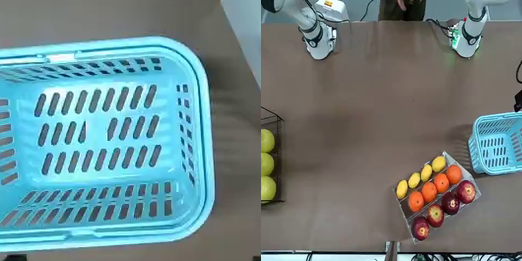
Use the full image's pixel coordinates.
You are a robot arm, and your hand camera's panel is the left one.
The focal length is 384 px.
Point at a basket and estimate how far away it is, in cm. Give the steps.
Location: (66, 236)
Edge pixels: (61, 44), (77, 247)
Size in the image = sqrt((77 - 61)^2 + (247 - 44)^2) = 204 px
Actual size ≈ 23.2 cm
Distance from the camera = focal length * actual size / size in the image = 384 * 23.2 / 204 = 43.7 cm
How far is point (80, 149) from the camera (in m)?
0.613
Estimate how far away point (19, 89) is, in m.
0.592
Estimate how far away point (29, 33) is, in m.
0.590
